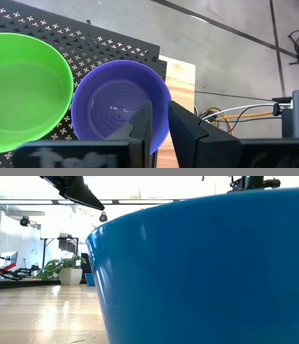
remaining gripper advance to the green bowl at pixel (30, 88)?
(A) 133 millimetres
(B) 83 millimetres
(B)

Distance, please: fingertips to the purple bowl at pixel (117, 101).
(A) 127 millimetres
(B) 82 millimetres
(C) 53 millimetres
(A)

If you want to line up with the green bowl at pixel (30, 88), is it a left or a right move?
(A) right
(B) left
(B)

